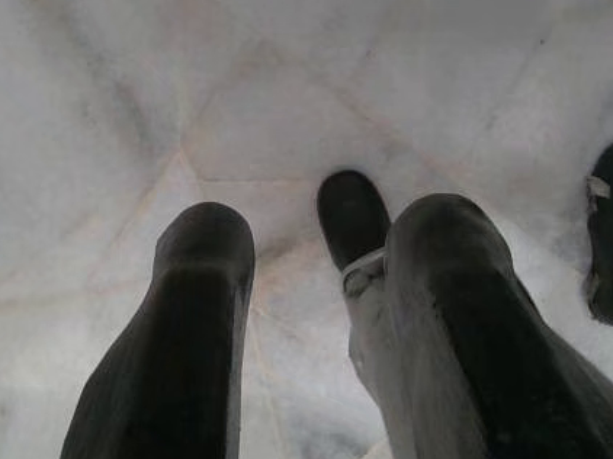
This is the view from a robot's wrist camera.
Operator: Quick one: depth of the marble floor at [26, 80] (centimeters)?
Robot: about 59.8 centimetres
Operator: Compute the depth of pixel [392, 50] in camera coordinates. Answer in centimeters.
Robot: about 59.2 centimetres
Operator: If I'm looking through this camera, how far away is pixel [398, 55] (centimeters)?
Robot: about 59.4 centimetres
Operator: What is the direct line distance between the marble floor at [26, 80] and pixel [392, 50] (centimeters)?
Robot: about 37.7 centimetres
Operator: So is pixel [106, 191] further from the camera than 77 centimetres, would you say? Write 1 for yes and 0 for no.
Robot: 0
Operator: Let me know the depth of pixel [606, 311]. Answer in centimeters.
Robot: about 61.0 centimetres
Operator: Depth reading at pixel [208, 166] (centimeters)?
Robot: about 61.3 centimetres
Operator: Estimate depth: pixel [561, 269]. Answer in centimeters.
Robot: about 63.6 centimetres
